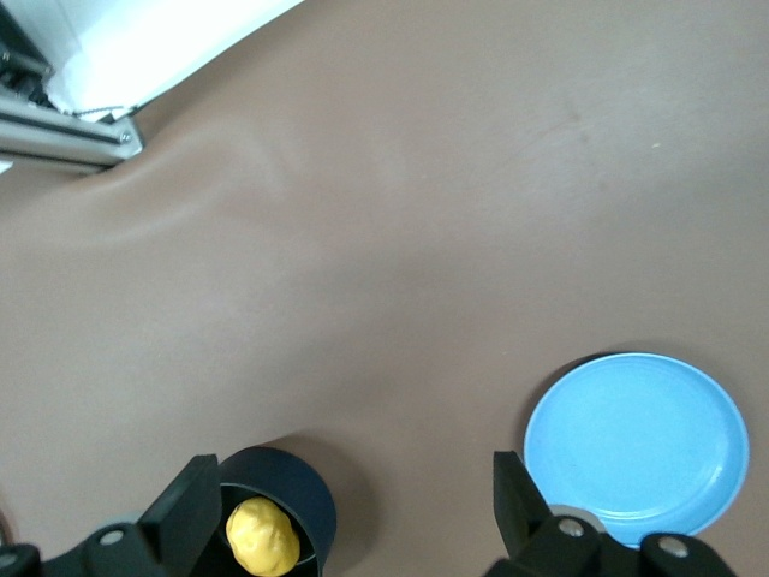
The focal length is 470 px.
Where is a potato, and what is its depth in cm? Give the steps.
Location: (262, 536)
Opposite edges: (233, 553), (291, 524)
Apparent size = sqrt((291 - 233)^2 + (553 - 524)^2) = 65 px
Physical size: about 6.6 cm
Depth = focal length * physical size / apparent size = 470 * 6.6 / 65 = 47.7 cm
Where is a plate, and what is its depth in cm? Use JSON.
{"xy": [636, 446], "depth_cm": 45.0}
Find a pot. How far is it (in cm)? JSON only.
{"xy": [294, 498], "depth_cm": 45.7}
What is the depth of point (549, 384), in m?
0.462
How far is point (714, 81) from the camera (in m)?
0.401
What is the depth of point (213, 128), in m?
0.479
